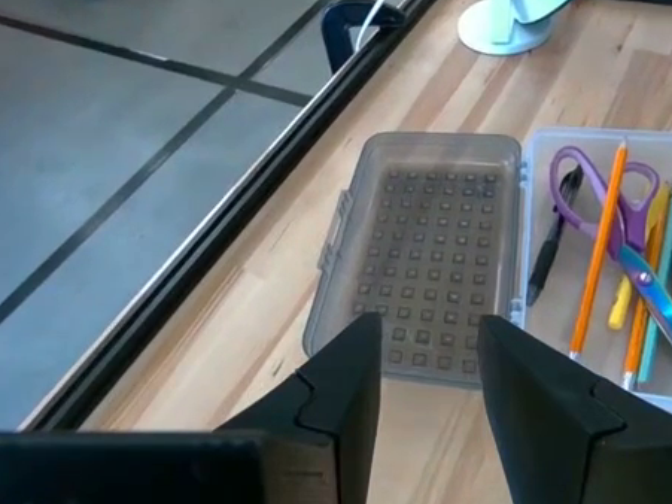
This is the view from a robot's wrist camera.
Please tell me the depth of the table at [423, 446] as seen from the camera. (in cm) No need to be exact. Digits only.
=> 29
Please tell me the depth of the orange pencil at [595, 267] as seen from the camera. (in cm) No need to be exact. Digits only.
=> 31
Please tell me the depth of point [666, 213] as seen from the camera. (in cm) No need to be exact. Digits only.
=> 33
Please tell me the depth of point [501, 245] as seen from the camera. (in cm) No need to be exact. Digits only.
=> 36
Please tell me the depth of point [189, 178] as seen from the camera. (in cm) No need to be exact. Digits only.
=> 188
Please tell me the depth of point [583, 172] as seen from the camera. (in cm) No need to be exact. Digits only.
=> 38
